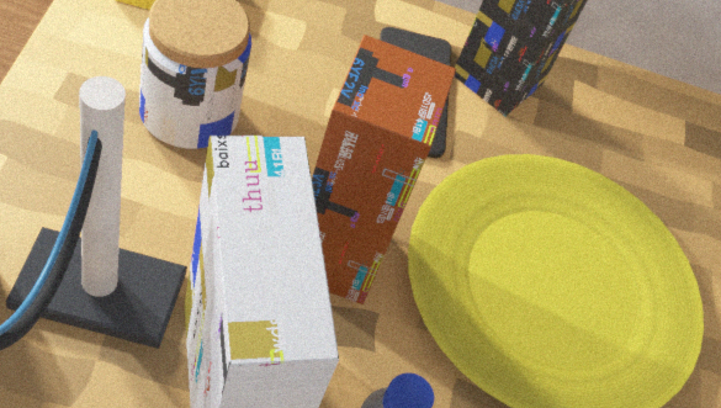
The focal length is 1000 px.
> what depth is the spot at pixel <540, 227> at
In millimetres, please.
890 mm.
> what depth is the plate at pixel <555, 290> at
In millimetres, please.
855 mm.
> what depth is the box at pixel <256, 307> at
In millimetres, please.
550 mm.
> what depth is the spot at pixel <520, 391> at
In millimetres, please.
782 mm.
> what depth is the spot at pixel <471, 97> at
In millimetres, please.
969 mm.
